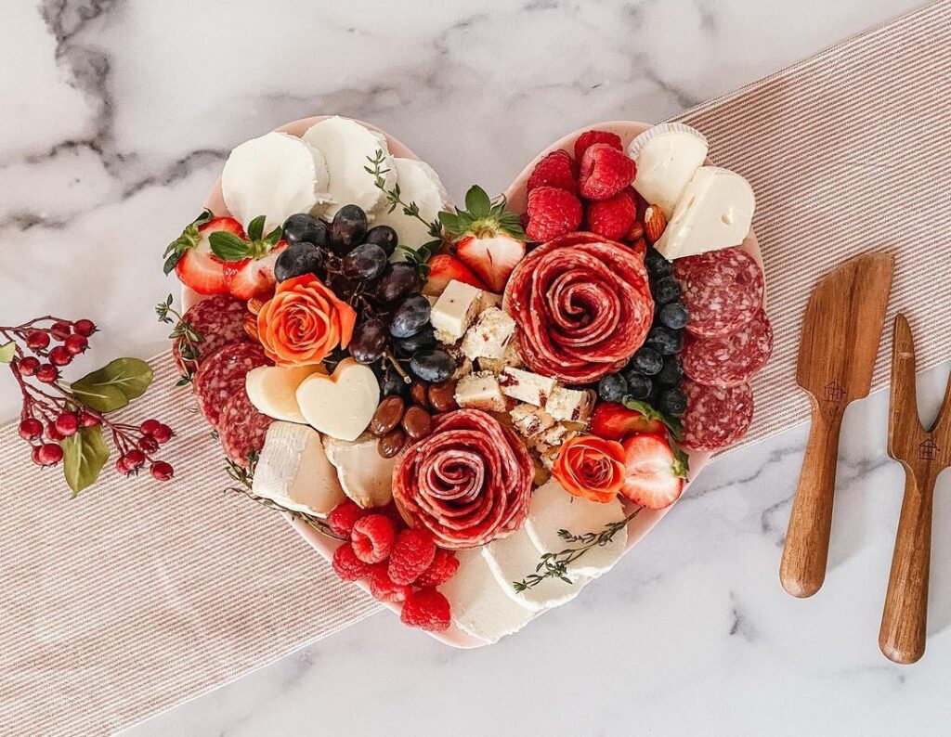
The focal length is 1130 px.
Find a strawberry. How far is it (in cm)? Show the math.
Position in the image: (486, 238)
Edges: (466, 193), (504, 288)
Size in pixels = √((504 - 466)² + (288 - 193)²) = 102 px
Real size ≈ 4.5 cm
Depth = focal length × real size / size in pixels = 1130 × 4.5 / 102 = 49.9 cm
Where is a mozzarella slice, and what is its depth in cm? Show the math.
Position in the image: (273, 179)
Edges: (223, 194), (325, 162)
Size in pixels = √((325 - 223)² + (194 - 162)²) = 107 px
Real size ≈ 4.8 cm
Depth = focal length × real size / size in pixels = 1130 × 4.8 / 107 = 50.7 cm
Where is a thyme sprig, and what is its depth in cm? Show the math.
Position in the image: (570, 553)
Edges: (515, 589), (640, 508)
Size in pixels = √((640 - 515)² + (589 - 508)²) = 149 px
Real size ≈ 6.6 cm
Depth = focal length × real size / size in pixels = 1130 × 6.6 / 149 = 50.1 cm
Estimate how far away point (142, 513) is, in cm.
56.6
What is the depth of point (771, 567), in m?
0.58
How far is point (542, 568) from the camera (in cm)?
50.6
